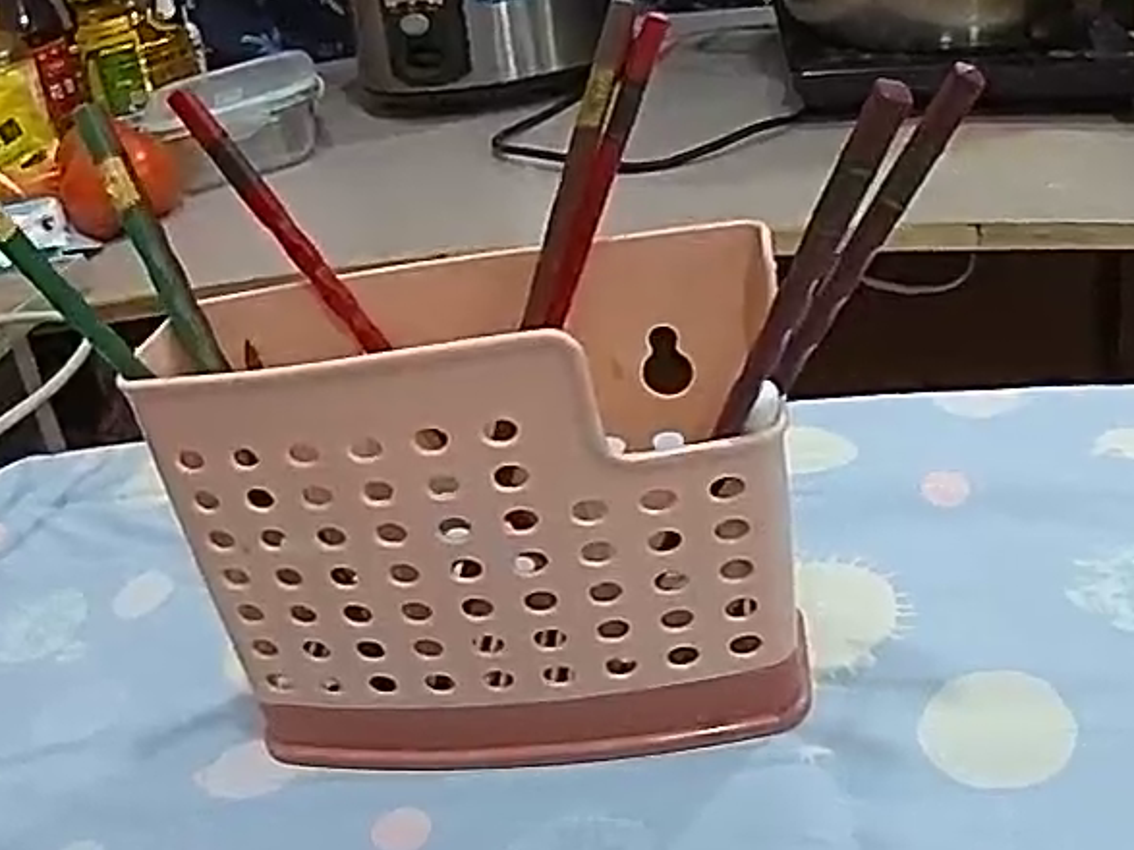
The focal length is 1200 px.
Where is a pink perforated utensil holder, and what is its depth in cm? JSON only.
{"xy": [435, 563], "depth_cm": 33.9}
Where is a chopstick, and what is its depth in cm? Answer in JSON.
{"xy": [885, 109], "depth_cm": 22.8}
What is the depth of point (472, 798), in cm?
36.9
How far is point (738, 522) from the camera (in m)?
0.339
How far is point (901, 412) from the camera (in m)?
0.525
